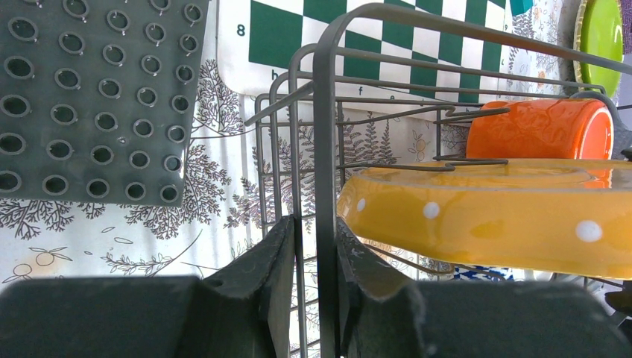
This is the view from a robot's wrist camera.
To avoid the glossy orange cup seen at x=549, y=128, the gripper should sidestep left.
Left/right direction to push the chessboard seen at x=266, y=27 to the glossy orange cup seen at x=549, y=128: right.
the chessboard seen at x=266, y=27 is the destination; in depth from the camera, the dish rack seen at x=330, y=171 goes farther
From the camera's view, relative to the dotted yellow-orange plate seen at x=533, y=214, the dish rack seen at x=330, y=171 is on the left.
In distance from the camera, the glossy orange cup seen at x=549, y=128 compared with the dish rack seen at x=330, y=171 is farther.
